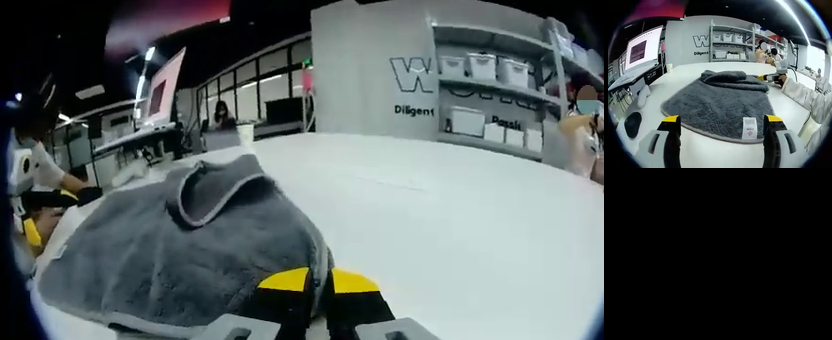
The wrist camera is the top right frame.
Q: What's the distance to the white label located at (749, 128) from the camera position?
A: It's roughly 12.7 centimeters from the lens.
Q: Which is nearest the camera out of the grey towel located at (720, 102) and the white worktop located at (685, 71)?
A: The grey towel is in front.
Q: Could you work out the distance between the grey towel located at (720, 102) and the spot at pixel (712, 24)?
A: Close to 235.0 centimeters.
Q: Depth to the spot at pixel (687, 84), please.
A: I'd say 34.4 centimeters.
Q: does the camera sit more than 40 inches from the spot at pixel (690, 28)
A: Yes.
